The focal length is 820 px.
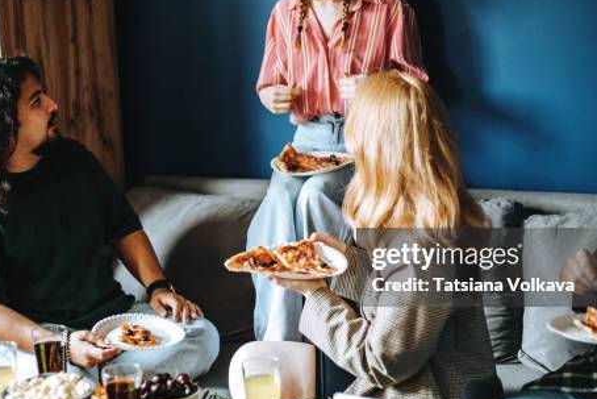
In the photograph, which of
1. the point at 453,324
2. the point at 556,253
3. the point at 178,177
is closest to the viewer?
the point at 453,324

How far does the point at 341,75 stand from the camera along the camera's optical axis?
9.03 ft

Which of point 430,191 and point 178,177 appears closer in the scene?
point 430,191

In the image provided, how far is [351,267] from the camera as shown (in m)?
2.13

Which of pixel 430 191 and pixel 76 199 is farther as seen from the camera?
pixel 76 199

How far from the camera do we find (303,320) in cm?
183

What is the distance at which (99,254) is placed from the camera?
2472 millimetres

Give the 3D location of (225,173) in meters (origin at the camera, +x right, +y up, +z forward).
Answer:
(-0.30, 0.11, 3.32)

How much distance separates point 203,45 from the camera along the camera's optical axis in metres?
3.25

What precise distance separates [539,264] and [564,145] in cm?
51

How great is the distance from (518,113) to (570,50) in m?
0.26

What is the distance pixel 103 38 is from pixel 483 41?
1.46 metres

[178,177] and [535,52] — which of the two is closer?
[535,52]

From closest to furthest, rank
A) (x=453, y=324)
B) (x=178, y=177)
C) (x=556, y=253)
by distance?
1. (x=453, y=324)
2. (x=556, y=253)
3. (x=178, y=177)

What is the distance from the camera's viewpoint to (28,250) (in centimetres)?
232

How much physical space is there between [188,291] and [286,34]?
3.11ft

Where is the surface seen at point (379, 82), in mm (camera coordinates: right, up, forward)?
(178, 257, 1806)

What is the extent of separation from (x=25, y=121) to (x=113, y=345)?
0.70 m

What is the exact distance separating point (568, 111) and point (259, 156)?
117 centimetres

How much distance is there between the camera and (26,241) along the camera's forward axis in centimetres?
231

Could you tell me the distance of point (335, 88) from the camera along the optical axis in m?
2.78

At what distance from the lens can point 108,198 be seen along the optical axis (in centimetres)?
257

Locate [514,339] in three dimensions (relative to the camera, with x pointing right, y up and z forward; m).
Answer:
(0.63, -0.41, 2.42)
